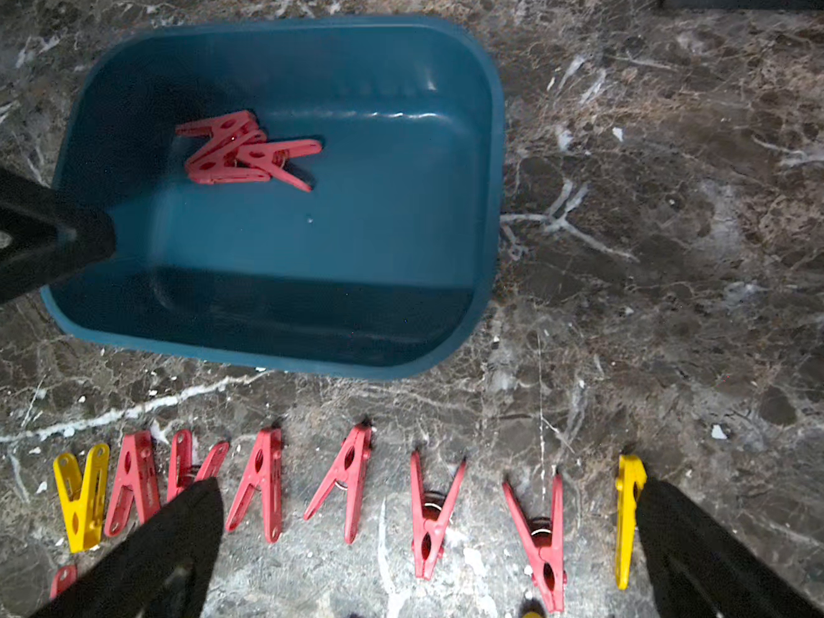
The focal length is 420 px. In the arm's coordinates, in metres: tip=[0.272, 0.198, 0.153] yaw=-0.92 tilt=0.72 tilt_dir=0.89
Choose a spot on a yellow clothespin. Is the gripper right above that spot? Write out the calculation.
Yellow clothespin: at (629, 469)
Spot straight below the gripper: (481, 418)
Error right in the picture: about 0.072 m
Error up in the picture: about -0.020 m
Picture right, in the arm's axes = (cos(yaw), sin(yaw)) = (cos(-0.92), sin(-0.92)) = (0.606, -0.796)
Picture up, in the arm's axes = (-sin(yaw), cos(yaw)) = (0.796, 0.606)
Move = error right * picture right + error up * picture up = 0.072 * (0.606, -0.796) + (-0.020) * (0.796, 0.606) = (0.028, -0.069) m
New position = tip + move = (0.272, 0.198) + (0.028, -0.069) = (0.300, 0.129) m
Length of the move = sqrt(0.028^2 + (-0.069)^2) = 0.074 m
Lined up (within 0.02 m)? 0.074 >= 0.02, so no
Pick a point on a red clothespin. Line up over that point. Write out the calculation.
Red clothespin: at (348, 472)
Spot straight below the gripper: (481, 418)
Error right in the picture: about -0.072 m
Error up in the picture: about -0.027 m
Picture right, in the arm's axes = (cos(yaw), sin(yaw)) = (cos(-0.92), sin(-0.92)) = (0.606, -0.796)
Picture up, in the arm's axes = (-sin(yaw), cos(yaw)) = (0.796, 0.606)
Move = error right * picture right + error up * picture up = -0.072 * (0.606, -0.796) + (-0.027) * (0.796, 0.606) = (-0.065, 0.041) m
New position = tip + move = (0.272, 0.198) + (-0.065, 0.041) = (0.207, 0.239) m
Length of the move = sqrt((-0.065)^2 + 0.041^2) = 0.077 m
Already lined up (within 0.02 m)? 0.077 >= 0.02, so no
